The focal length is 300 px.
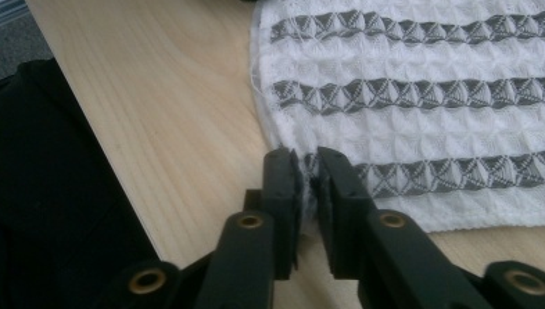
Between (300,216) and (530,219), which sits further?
(530,219)

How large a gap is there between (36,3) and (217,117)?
0.350ft

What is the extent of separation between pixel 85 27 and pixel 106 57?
0.021m

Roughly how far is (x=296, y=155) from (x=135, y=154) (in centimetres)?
6.3

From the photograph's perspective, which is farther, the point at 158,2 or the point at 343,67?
the point at 158,2

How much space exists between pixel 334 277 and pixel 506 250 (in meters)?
0.072

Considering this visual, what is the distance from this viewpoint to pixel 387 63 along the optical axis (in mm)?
131

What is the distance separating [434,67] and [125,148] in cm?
13.4

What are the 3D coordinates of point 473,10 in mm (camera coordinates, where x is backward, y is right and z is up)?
(-146, 99, 71)

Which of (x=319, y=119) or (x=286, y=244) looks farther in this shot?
(x=319, y=119)

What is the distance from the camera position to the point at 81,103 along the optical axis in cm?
12.3

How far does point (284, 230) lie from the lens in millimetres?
74

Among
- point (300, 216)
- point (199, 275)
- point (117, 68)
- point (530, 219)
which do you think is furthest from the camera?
point (117, 68)

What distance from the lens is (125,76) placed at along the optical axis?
12.8 centimetres

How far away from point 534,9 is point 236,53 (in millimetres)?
146

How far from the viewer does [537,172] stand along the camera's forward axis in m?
0.115

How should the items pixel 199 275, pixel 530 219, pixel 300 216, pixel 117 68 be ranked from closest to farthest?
pixel 199 275 < pixel 300 216 < pixel 530 219 < pixel 117 68

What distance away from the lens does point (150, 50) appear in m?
0.133

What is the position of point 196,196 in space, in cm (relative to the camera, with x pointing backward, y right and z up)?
(-11.0, -2.8, -1.5)

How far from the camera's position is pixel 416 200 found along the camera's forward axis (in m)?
0.105

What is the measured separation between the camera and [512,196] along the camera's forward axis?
111 mm

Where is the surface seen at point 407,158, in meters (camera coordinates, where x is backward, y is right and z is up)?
(-0.115, 0.052, -0.002)

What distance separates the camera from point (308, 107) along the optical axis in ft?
0.341
